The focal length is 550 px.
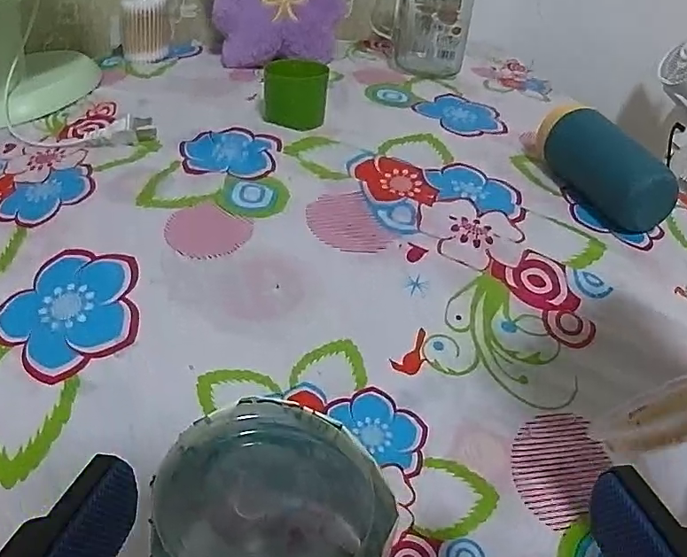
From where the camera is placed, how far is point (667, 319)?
28.8 centimetres

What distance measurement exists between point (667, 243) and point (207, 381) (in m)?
0.332

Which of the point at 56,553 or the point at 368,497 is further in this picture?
the point at 368,497

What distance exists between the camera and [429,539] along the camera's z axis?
18.4 centimetres

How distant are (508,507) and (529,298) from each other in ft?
0.419

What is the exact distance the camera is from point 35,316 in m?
0.251

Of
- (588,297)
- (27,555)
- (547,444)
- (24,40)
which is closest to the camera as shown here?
(27,555)

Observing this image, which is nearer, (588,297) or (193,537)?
(193,537)

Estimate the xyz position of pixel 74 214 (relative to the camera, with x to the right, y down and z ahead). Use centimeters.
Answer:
(-17.2, -4.2, 31.9)

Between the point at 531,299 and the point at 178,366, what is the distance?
0.614 feet

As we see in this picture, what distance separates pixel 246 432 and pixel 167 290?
15.7 centimetres

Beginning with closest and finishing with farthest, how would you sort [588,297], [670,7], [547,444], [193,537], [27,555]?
[27,555], [193,537], [547,444], [588,297], [670,7]

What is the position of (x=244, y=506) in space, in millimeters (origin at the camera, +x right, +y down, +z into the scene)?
(-24, 54, 119)

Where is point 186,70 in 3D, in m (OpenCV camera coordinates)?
(-0.164, -0.218, 0.524)

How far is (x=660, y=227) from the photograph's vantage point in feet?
1.222

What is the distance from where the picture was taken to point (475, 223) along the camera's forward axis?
0.344 metres

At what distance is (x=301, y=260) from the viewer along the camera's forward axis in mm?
300

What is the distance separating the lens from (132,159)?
37.4 centimetres

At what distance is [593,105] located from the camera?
811mm

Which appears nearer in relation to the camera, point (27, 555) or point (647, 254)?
point (27, 555)

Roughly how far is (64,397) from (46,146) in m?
0.262

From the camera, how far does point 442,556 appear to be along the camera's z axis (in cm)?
17.9

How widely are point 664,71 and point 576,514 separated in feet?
2.451
